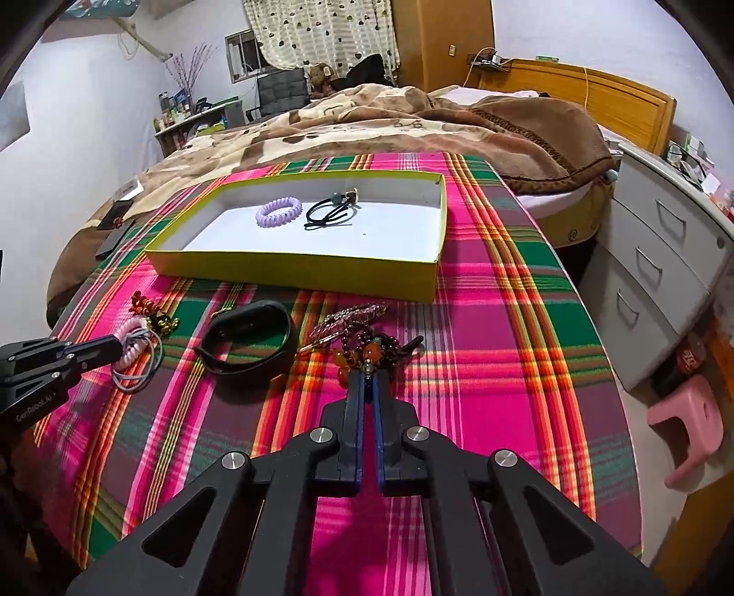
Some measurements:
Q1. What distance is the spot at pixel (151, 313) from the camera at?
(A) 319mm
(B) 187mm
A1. (B) 187mm

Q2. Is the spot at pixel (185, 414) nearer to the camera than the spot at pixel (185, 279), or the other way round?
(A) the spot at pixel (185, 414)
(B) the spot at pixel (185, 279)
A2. (A) the spot at pixel (185, 414)

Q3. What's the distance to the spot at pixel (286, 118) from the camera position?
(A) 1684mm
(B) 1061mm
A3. (B) 1061mm

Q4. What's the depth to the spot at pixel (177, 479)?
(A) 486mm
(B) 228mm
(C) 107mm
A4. (C) 107mm

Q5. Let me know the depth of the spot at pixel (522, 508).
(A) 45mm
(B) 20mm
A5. (A) 45mm

